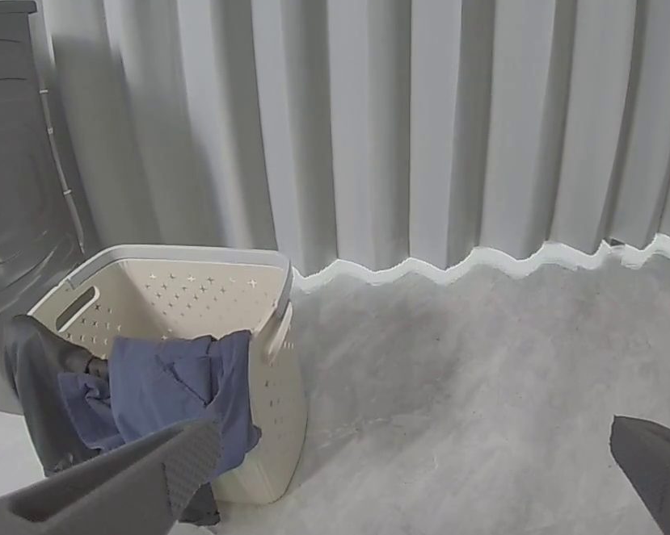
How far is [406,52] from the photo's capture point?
960 millimetres

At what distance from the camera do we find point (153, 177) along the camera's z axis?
1110 mm

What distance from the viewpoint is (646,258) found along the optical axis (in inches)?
45.38

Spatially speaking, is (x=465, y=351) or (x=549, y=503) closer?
(x=549, y=503)

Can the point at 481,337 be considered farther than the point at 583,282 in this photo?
No

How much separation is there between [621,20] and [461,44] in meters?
0.45

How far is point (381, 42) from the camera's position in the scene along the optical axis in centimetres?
91.7

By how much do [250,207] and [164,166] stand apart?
10.46 inches

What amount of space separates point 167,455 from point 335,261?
1199 millimetres

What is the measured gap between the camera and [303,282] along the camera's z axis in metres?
1.26

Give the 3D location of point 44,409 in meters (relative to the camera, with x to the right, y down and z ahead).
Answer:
(-0.407, 0.205, 0.531)

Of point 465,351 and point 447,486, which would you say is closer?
point 447,486

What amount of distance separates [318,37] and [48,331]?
84.9 cm

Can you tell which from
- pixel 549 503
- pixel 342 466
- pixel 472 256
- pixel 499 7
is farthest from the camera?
pixel 472 256

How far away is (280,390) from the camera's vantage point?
24.75 inches

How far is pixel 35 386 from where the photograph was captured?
526 millimetres

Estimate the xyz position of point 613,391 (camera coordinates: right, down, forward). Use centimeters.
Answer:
(56.9, 28.0, 75.5)

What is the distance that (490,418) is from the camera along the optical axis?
0.77 m

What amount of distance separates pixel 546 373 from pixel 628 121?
2.450ft

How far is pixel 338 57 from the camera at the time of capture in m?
0.98

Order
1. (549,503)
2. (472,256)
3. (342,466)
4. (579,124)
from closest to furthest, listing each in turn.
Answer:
1. (549,503)
2. (342,466)
3. (579,124)
4. (472,256)

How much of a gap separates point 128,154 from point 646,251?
166.9 cm

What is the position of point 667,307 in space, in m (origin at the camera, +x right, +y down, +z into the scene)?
(0.903, 0.137, 0.940)
